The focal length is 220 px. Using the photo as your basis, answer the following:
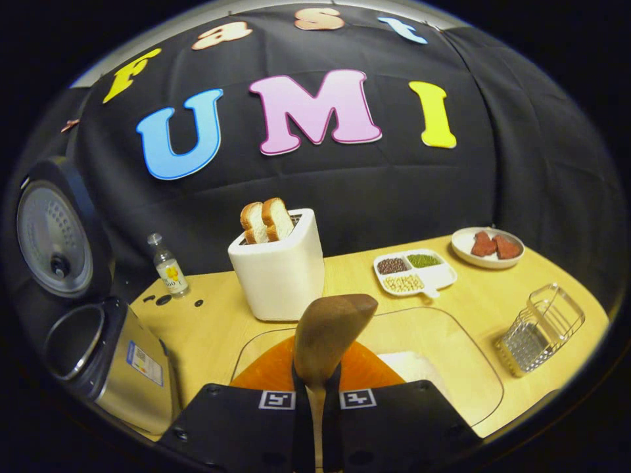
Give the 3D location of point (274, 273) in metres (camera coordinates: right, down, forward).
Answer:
(-0.059, 0.060, 0.294)

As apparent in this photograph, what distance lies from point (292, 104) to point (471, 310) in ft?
2.26

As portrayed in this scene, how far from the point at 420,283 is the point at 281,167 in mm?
474

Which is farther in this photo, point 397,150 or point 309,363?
point 397,150

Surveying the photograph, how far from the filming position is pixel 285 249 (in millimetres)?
285

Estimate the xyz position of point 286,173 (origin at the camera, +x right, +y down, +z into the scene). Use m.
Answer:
(-0.079, -0.198, 0.558)

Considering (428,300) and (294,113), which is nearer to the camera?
(428,300)

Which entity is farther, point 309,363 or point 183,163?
point 183,163

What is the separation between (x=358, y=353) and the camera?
3.95 inches

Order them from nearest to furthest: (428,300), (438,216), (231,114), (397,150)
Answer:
(428,300) < (231,114) < (397,150) < (438,216)

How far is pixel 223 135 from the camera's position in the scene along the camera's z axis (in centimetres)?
49.6

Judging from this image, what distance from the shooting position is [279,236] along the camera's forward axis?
0.32 meters

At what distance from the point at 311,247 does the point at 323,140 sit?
0.38 meters

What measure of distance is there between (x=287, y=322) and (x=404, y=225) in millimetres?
501

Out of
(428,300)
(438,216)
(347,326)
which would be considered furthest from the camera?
(438,216)

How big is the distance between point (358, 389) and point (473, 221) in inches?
34.38

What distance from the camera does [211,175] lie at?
534 mm

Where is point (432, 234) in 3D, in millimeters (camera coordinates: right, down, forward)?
(414, -11, 662)

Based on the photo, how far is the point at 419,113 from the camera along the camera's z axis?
20.37 inches

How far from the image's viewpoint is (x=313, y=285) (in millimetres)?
335

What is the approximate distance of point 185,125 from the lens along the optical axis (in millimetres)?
464

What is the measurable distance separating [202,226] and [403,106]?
2.525 ft

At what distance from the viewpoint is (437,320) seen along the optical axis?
26.0cm
